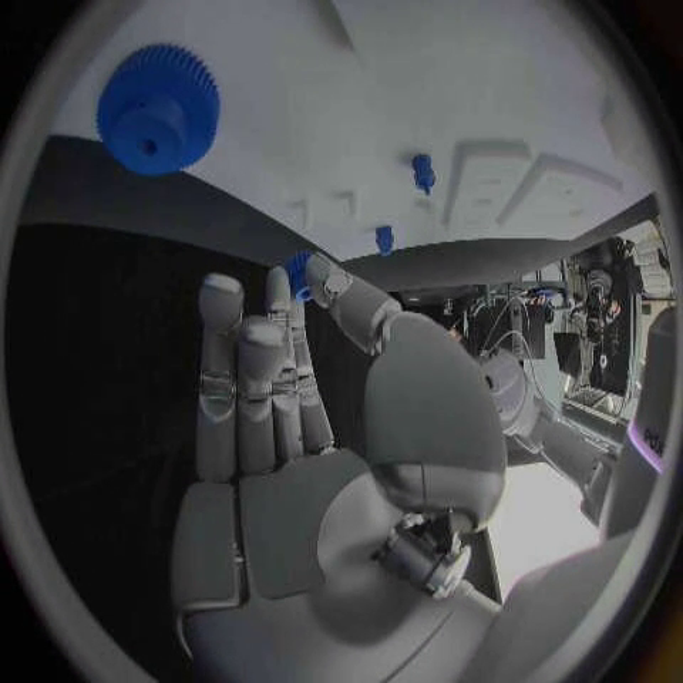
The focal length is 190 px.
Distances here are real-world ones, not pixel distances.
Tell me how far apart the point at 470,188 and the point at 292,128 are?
13.5cm

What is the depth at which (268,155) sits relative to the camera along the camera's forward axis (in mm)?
96

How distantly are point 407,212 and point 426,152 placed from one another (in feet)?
0.250

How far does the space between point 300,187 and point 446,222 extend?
158 millimetres

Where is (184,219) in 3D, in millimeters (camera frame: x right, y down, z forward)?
(-150, -96, 140)

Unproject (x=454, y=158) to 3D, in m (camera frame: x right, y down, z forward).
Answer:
(0.082, -0.101, 0.095)

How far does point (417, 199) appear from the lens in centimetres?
14.9

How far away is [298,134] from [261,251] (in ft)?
0.624

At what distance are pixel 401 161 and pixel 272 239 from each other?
0.563 feet

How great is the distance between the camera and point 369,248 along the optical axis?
26.6 cm

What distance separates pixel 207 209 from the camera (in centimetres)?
13.7

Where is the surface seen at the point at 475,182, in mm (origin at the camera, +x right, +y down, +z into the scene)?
(107, -97, 104)

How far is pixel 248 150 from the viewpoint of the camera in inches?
3.46

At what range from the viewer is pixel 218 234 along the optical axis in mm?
185

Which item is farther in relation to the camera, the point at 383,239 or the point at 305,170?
the point at 383,239

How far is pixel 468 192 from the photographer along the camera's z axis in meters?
0.117

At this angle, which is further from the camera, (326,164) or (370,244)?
(370,244)

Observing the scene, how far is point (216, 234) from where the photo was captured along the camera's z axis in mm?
184

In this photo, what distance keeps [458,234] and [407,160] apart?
146 millimetres

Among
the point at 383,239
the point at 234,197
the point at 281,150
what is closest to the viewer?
the point at 281,150

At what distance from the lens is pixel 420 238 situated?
9.09 inches

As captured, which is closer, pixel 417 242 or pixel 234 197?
pixel 234 197

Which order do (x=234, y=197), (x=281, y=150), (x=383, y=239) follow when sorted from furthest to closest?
(x=383, y=239) > (x=234, y=197) > (x=281, y=150)
